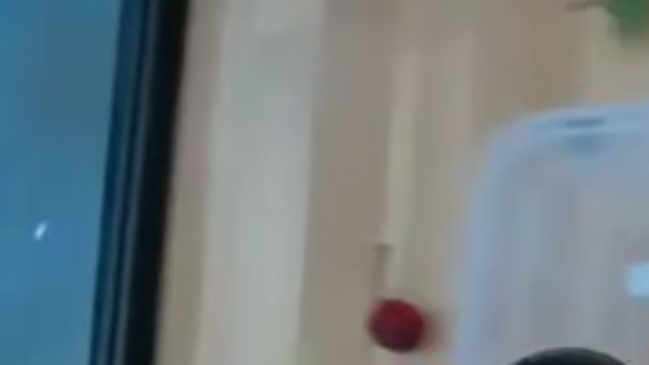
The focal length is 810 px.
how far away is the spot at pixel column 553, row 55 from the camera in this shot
around 32.2 centimetres
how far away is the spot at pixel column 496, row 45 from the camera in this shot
around 34.2 centimetres
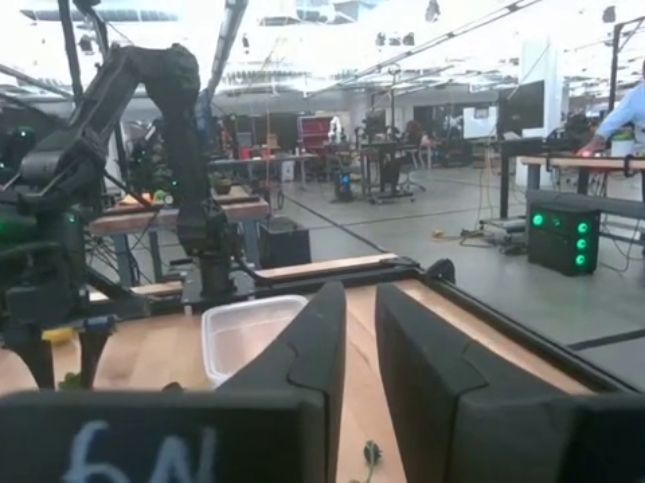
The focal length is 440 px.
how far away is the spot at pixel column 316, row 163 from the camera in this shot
around 539.2 centimetres
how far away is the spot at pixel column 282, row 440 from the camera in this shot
around 3.5 centimetres
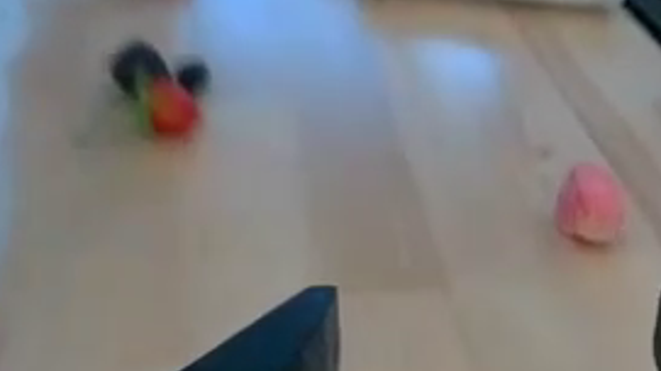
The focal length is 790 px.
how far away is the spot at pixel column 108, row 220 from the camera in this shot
around 29.1 centimetres
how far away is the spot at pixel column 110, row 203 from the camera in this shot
around 29.9 centimetres
